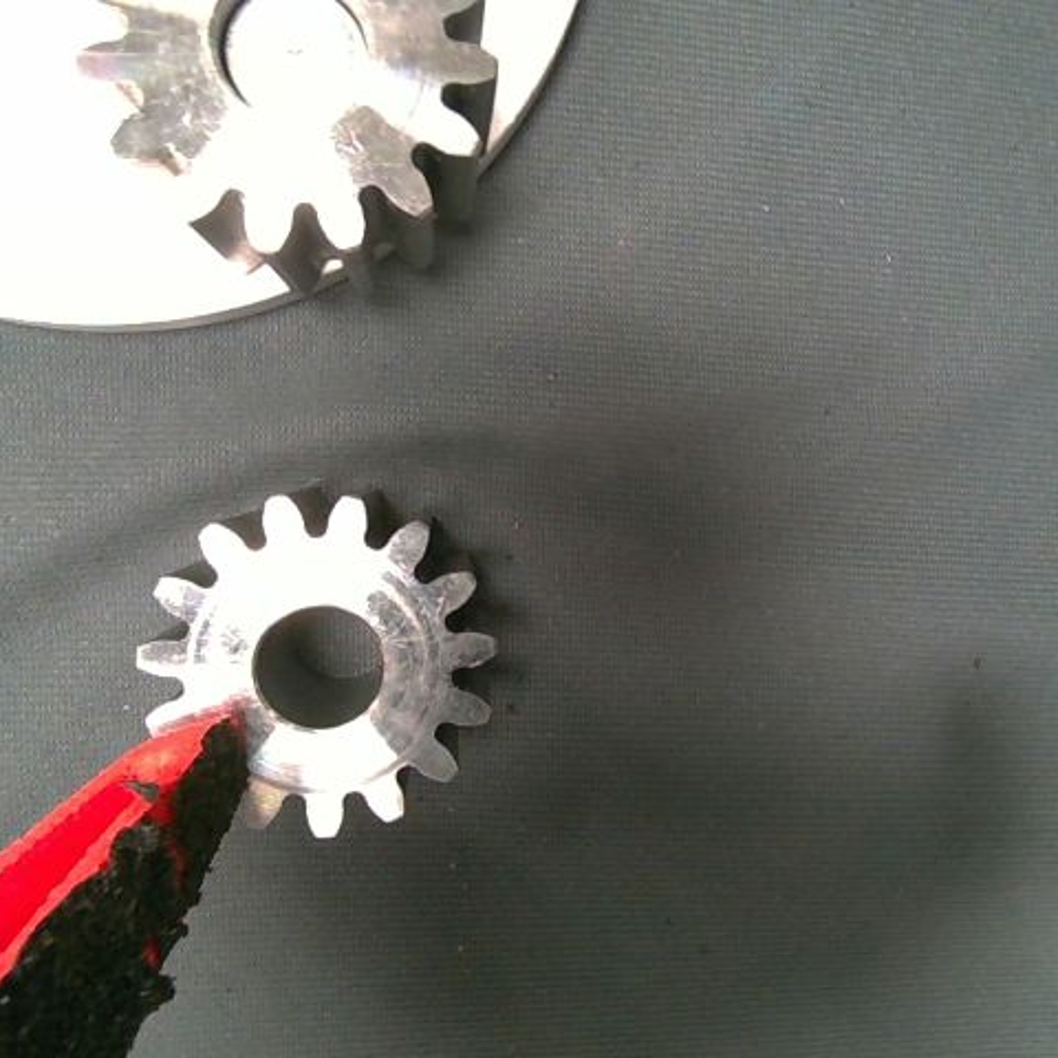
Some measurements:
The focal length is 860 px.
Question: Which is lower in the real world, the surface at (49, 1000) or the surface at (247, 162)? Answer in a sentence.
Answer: The surface at (247, 162) is lower.

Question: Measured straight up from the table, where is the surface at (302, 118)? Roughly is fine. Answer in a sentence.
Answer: It's 3 cm up.

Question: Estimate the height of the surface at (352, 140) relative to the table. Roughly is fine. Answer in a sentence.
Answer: It's 3 cm up.

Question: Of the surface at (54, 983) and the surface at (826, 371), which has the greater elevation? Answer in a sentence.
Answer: The surface at (54, 983) is higher.

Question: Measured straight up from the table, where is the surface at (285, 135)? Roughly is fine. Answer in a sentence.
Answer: It's 3 cm up.

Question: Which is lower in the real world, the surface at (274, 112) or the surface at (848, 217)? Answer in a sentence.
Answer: The surface at (848, 217) is lower.

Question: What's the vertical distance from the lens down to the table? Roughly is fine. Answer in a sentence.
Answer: The camera is at 12 cm.

